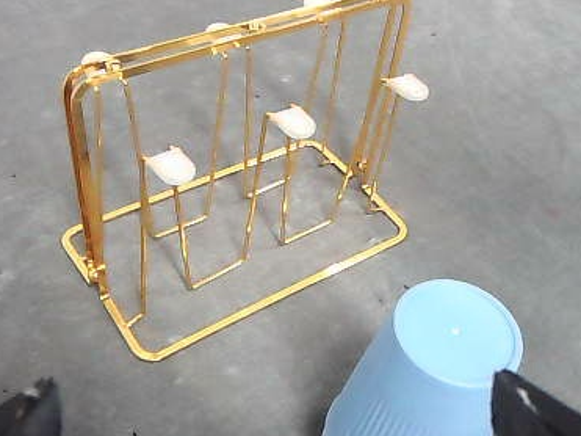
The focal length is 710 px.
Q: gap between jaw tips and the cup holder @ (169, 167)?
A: 246 millimeters
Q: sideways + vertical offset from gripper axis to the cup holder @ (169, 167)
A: left by 55 millimeters and down by 26 millimeters
